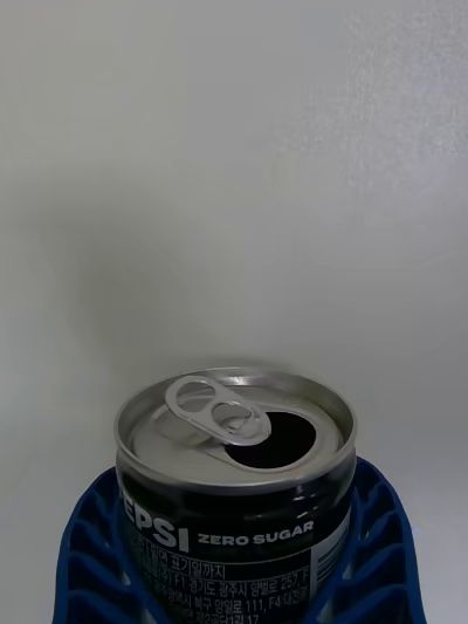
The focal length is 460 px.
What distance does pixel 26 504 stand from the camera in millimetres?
173

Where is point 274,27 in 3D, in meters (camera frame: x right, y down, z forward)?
(0.012, -0.083, 0.132)

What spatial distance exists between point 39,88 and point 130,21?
0.035 metres

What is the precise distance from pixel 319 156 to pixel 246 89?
3.0 centimetres

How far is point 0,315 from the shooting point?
0.161 meters

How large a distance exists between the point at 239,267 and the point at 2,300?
0.273 feet

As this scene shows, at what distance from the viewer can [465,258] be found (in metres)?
0.135

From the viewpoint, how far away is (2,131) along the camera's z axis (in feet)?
0.487

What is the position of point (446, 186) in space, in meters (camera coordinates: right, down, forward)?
(0.062, -0.037, 0.133)

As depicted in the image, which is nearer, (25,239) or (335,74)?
(335,74)

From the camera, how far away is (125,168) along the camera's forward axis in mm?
145

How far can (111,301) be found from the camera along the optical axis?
154 millimetres

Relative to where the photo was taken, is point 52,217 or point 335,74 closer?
point 335,74

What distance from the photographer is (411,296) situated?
5.52 inches

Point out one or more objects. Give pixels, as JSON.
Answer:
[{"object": "can", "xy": [235, 485]}]

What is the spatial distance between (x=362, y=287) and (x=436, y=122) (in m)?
0.052

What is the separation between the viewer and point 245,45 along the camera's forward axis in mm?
134
